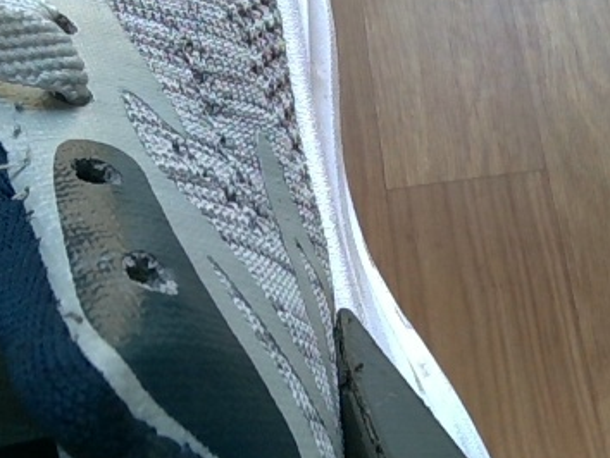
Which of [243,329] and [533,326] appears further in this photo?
[533,326]

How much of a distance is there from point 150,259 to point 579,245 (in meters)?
0.472

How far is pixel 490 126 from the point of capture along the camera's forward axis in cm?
51.8

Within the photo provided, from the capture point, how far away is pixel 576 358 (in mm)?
477

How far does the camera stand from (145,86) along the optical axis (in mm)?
82

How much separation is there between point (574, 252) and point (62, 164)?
0.472 metres

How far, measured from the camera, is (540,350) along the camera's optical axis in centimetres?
48.1

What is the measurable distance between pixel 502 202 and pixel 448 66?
115mm

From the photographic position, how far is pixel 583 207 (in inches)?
19.48

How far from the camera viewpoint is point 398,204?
1.696ft

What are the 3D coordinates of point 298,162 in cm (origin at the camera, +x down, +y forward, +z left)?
(-1.0, 10.3, 0.1)

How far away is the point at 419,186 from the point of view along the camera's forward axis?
517 millimetres

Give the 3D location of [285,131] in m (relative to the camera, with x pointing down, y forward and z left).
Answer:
(-0.015, 0.103, 0.003)

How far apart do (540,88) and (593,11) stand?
0.073 metres

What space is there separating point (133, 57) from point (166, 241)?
0.029 metres

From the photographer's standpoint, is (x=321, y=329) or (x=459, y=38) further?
(x=459, y=38)

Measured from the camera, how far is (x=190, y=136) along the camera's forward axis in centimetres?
9.2

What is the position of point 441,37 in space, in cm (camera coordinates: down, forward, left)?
(-15.3, 54.1, -10.8)

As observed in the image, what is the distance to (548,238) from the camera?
494 mm

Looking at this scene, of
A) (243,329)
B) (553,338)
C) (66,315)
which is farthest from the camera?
(553,338)

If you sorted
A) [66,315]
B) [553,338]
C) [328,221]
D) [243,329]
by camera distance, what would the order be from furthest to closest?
1. [553,338]
2. [328,221]
3. [243,329]
4. [66,315]

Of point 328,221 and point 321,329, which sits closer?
point 321,329
